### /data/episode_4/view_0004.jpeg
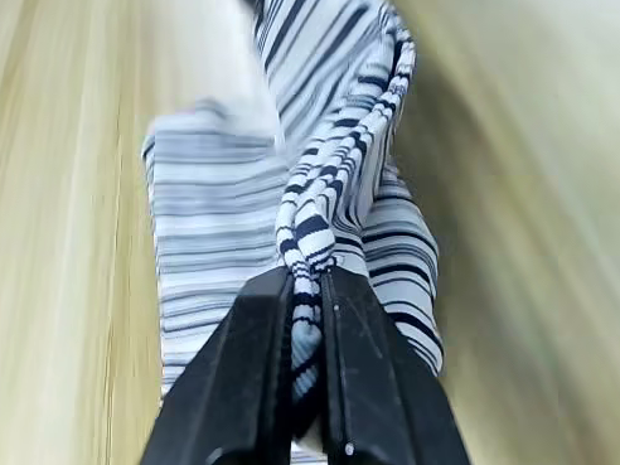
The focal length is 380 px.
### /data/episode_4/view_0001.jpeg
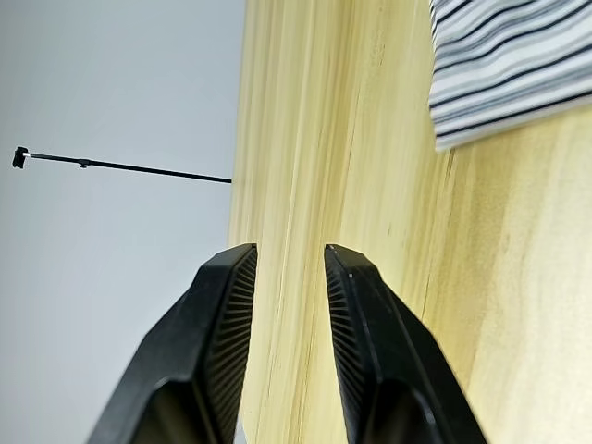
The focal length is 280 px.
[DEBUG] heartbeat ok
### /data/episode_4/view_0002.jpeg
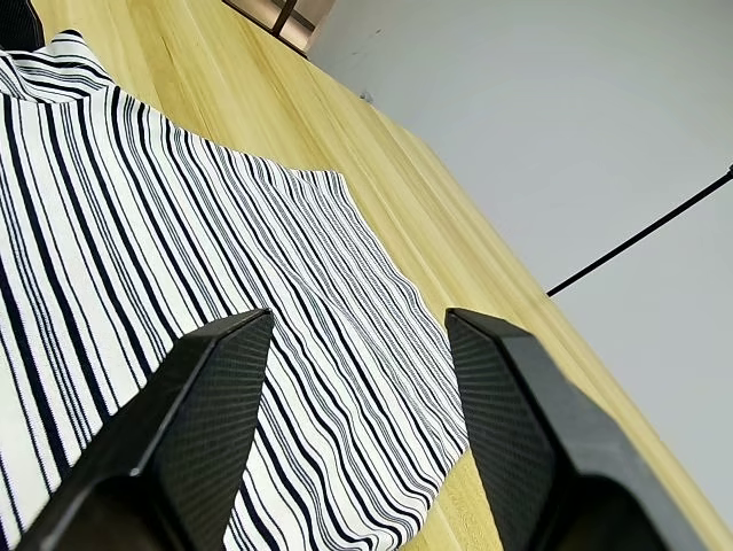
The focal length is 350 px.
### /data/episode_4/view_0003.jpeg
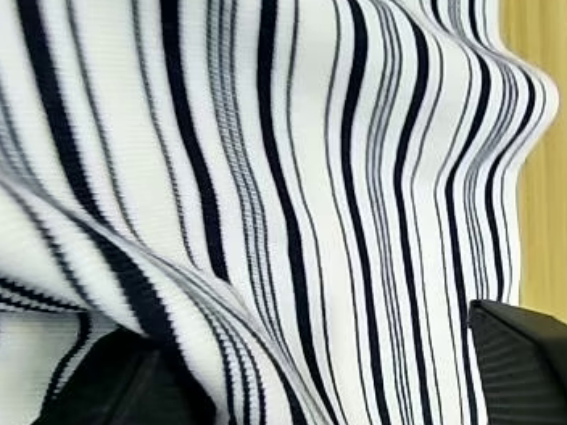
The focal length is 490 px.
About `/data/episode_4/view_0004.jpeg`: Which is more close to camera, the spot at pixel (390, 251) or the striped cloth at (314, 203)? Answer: the striped cloth at (314, 203)
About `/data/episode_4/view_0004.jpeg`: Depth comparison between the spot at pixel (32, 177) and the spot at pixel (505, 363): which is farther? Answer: the spot at pixel (32, 177)
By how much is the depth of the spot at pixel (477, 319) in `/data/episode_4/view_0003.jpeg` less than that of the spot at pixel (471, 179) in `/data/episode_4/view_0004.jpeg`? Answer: 11.0cm
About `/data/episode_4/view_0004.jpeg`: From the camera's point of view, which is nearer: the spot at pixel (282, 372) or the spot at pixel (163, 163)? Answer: the spot at pixel (282, 372)
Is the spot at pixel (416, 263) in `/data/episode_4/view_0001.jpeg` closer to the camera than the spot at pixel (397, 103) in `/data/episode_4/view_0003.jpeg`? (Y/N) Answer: N
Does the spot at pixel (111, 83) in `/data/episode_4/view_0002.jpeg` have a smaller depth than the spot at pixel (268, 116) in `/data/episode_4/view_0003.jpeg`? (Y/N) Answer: N
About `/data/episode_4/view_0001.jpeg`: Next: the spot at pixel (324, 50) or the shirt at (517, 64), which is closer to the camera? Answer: the shirt at (517, 64)
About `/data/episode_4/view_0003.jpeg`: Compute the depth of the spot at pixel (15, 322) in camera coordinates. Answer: 8.2cm
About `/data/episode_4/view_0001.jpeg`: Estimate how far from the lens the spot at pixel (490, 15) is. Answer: 14.8cm
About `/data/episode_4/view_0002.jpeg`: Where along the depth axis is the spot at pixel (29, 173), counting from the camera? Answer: 17.5cm
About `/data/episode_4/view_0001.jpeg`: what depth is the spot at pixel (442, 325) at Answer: 16.6cm
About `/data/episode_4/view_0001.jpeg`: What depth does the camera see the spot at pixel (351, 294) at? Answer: 6.6cm
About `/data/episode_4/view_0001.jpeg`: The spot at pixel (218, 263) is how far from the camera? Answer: 7.6cm
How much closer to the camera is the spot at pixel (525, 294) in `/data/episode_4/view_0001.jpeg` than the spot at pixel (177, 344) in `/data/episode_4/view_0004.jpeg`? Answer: 6.2cm
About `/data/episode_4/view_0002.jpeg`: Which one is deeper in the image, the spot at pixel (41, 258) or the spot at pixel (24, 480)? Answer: the spot at pixel (41, 258)
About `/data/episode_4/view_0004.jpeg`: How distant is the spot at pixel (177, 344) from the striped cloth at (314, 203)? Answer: 12.6cm
